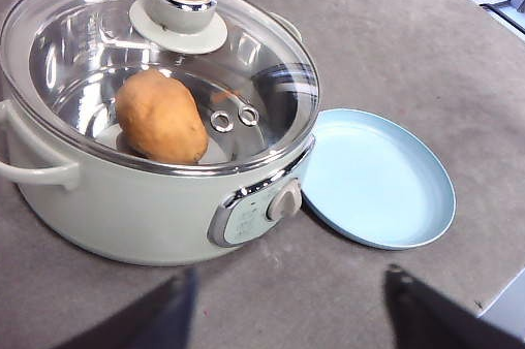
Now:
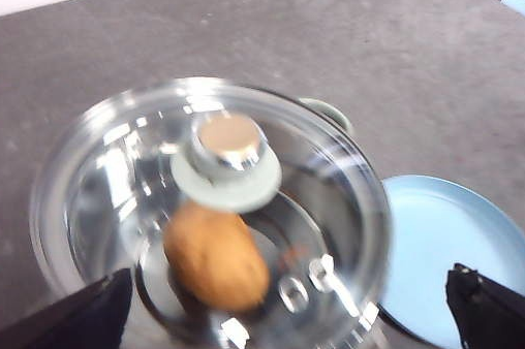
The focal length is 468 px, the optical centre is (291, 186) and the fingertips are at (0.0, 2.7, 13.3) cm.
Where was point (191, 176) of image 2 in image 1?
[147, 21]
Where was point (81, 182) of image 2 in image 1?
[49, 27]
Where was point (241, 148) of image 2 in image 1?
[192, 0]
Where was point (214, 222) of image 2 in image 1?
[164, 85]
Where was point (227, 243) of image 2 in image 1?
[174, 101]
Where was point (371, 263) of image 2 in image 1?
[297, 130]
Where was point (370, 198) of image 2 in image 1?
[306, 86]
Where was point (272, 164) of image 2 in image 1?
[220, 30]
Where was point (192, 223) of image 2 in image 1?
[144, 83]
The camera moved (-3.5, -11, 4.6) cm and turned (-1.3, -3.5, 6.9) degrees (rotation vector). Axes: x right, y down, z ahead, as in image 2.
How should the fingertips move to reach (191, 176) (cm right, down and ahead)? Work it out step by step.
Match in image 1: (147, 21)
Lens distortion: small
With the camera's turn undone = (147, 21) rotated by (1.3, 3.5, -6.9) degrees = (158, 29)
Parallax in y = 29 - 176 = -147 px
Pixels from centre = 29 - 186 = -157 px
Depth = (focal length × move down - pixels from centre × move ahead) / parallax = (468 × (-11) - (-157) × 4.6) / (-147) = (-5148 - (-722.2)) / (-147) = -4425.8 / (-147) = 30.1 cm
Right of the camera = (x - centre x) × depth / focal length = (191 - 291) × 30.1 / 468 = -6.4 cm
Down from the camera = (y - centre y) × depth / focal length = (176 - 186) × 30.1 / 468 = -0.6 cm
Offset = (right, down, depth) - fingertips = (-6.4, -0.6, 30.1) - (0.0, 2.7, 13.3) = (-6.4, -3.3, 16.8) cm
Would the fingertips close on that exact spot? no
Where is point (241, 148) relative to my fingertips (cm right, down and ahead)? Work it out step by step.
Match in image 1: (192, 0)
Lens distortion: small
With the camera's turn undone = (192, 0) rotated by (1.3, 3.5, -6.9) degrees = (199, 2)
Parallax in y = 2 - 148 = -146 px
Pixels from centre = 2 - 186 = -184 px
Depth = (focal length × move down - pixels from centre × move ahead) / parallax = (468 × (-11) - (-184) × 4.6) / (-146) = (-5148 - (-846.4)) / (-146) = -4301.6 / (-146) = 29.5 cm
Right of the camera = (x - centre x) × depth / focal length = (241 - 291) × 29.5 / 468 = -3.2 cm
Down from the camera = (y - centre y) × depth / focal length = (148 - 186) × 29.5 / 468 = -2.4 cm
Offset = (right, down, depth) - fingertips = (-3.2, -2.4, 29.5) - (0.0, 2.7, 13.3) = (-3.2, -5.1, 16.2) cm
Would the fingertips close on that exact spot? no
